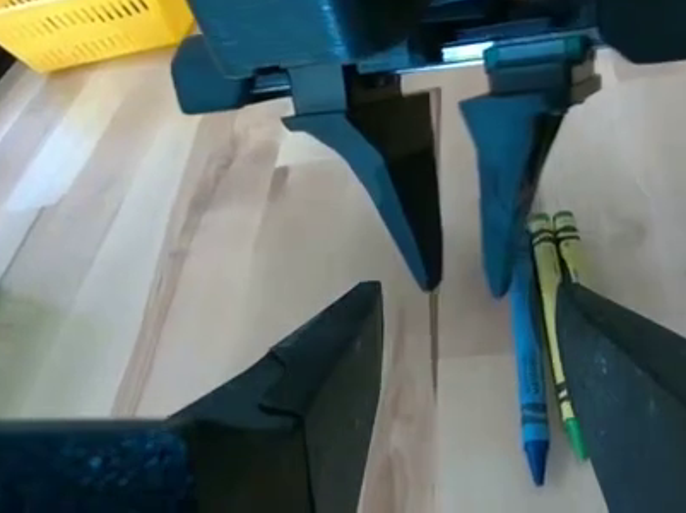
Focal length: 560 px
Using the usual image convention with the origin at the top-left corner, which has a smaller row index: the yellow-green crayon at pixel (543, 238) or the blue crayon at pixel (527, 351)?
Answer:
the yellow-green crayon
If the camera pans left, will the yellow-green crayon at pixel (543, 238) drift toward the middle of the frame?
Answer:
no
